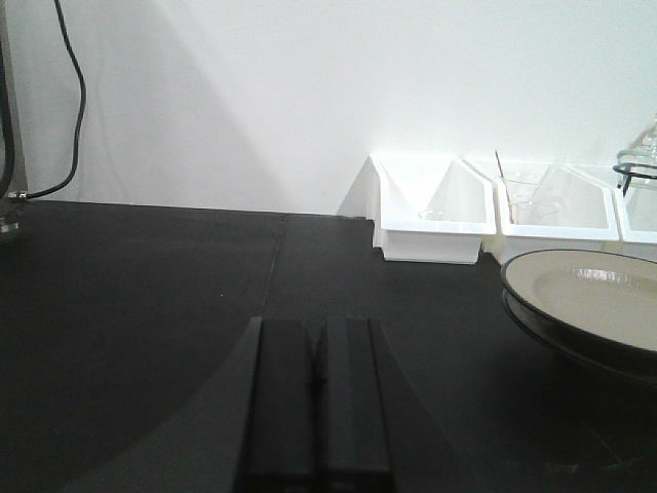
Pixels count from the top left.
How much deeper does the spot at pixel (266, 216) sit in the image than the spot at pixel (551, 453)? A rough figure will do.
roughly 505mm

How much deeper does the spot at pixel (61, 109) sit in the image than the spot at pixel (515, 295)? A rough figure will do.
roughly 395mm

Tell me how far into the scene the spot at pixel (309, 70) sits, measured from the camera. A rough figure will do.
roughly 825mm

